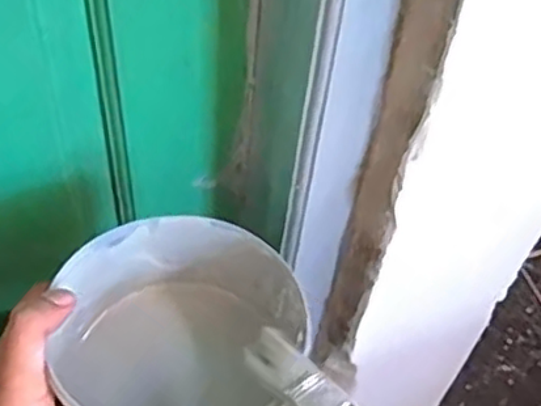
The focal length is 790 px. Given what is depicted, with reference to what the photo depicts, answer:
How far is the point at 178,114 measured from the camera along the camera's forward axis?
0.526m

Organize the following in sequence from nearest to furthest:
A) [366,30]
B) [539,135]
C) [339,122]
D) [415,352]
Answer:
[366,30] < [339,122] < [539,135] < [415,352]

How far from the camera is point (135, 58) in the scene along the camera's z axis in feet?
1.567

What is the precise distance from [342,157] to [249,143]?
0.320ft

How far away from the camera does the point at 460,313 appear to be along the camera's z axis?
0.700 metres

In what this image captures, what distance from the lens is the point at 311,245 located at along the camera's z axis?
55.5cm

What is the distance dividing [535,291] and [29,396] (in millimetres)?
807

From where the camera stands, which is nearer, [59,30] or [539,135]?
[59,30]

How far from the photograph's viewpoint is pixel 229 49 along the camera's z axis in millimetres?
491

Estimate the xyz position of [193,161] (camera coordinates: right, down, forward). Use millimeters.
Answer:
(-54, -29, 562)

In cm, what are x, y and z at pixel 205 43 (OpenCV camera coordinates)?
(-3.9, -9.5, 48.3)

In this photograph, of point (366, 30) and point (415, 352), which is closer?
point (366, 30)

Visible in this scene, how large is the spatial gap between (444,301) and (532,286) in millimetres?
432

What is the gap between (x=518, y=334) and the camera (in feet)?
3.303

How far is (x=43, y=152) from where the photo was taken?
510 mm

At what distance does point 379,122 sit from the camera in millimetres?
466

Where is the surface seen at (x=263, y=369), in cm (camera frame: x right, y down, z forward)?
(-0.3, 8.5, 39.9)

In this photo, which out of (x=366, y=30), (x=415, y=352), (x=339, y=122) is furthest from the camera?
(x=415, y=352)

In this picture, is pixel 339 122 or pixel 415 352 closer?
pixel 339 122

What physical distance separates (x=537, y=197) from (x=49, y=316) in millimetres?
358

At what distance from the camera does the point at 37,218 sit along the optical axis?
563 mm

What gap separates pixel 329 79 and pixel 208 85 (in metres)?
0.108

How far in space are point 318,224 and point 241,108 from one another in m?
0.094
